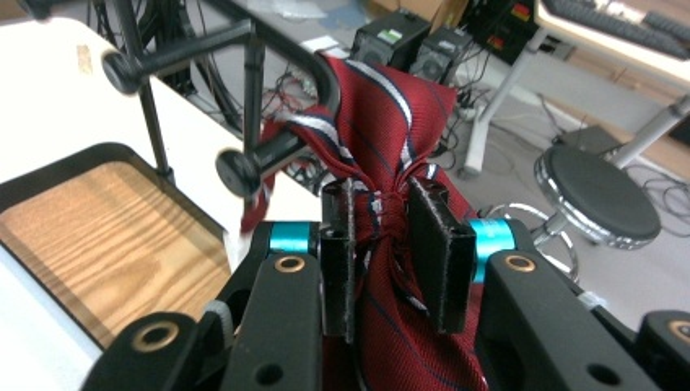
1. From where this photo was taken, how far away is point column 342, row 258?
8.0 cm
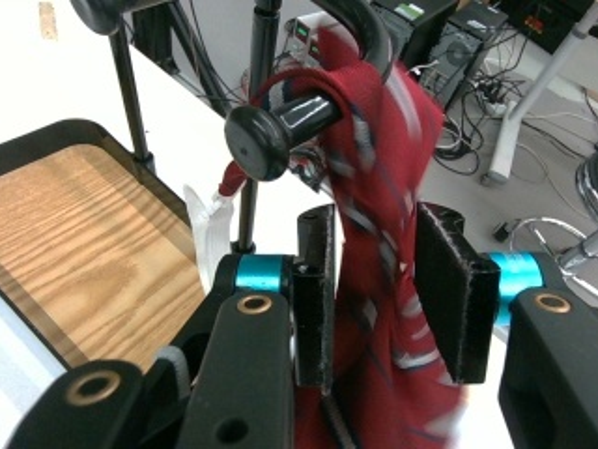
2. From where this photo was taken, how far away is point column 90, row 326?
21.7 cm
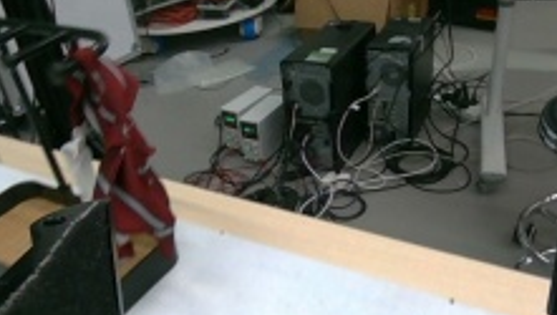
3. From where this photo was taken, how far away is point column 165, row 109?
241.8 cm
